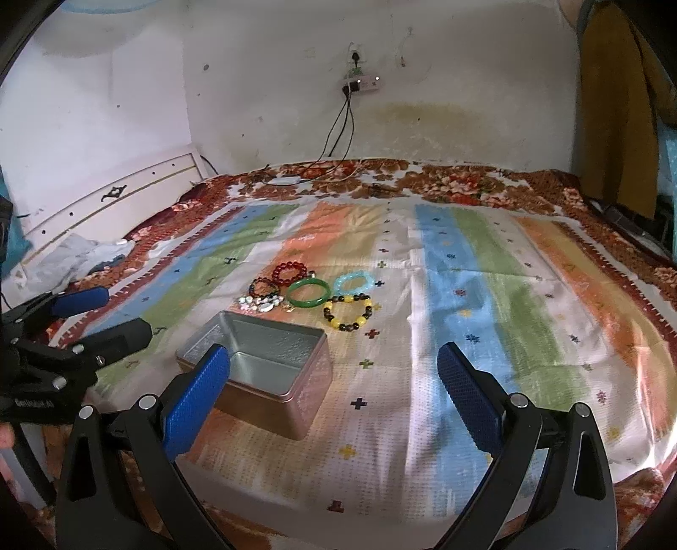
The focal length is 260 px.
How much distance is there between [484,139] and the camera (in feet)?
3.024

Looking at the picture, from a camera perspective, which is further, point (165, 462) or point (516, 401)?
point (516, 401)

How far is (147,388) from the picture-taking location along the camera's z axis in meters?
0.251

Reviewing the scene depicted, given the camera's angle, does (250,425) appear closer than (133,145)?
Yes

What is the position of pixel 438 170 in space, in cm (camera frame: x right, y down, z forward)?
(42.4, -45.1, 97.3)

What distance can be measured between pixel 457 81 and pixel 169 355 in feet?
4.361

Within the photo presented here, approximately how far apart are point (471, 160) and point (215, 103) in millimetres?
1342

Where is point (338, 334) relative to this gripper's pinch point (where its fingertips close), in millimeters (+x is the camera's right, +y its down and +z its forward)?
(0, 40, 217)

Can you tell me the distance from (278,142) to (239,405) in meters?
1.241

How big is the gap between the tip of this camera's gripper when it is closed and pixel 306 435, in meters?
0.146

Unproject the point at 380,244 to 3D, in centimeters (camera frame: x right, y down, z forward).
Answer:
(9.2, -7.2, 55.6)

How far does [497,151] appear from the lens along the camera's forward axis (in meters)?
0.928

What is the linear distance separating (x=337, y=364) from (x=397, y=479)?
0.157 meters

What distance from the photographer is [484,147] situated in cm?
93.9

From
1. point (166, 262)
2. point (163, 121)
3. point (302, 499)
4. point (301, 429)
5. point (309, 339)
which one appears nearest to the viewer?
point (302, 499)

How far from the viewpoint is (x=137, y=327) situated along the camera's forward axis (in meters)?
0.106

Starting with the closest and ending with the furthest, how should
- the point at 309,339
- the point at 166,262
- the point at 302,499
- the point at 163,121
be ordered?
the point at 302,499, the point at 309,339, the point at 166,262, the point at 163,121

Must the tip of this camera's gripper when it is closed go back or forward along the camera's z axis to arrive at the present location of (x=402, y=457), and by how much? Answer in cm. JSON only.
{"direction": "forward", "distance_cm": 5.5}

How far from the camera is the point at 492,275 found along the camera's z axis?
431 mm

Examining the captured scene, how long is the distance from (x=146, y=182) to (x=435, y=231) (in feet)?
4.008

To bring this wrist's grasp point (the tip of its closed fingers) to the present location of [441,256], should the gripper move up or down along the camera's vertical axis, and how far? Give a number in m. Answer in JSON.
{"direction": "up", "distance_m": 0.078}

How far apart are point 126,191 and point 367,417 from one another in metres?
1.230

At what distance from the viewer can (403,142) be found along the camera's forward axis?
1029 mm

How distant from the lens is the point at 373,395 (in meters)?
0.249

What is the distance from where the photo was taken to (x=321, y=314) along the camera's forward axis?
380 millimetres

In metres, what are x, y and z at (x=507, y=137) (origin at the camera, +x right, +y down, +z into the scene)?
(0.780, -0.642, 0.875)

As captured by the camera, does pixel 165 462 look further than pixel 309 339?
No
